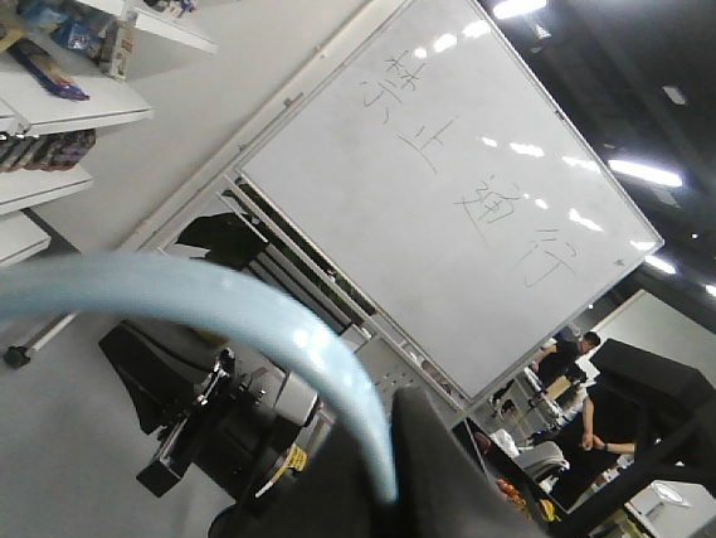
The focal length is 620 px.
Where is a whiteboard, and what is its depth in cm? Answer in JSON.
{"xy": [442, 189], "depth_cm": 202.0}
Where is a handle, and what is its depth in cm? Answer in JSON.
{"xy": [253, 315], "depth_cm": 7.6}
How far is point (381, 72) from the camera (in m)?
1.904
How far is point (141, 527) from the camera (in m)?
1.752
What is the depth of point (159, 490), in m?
0.379
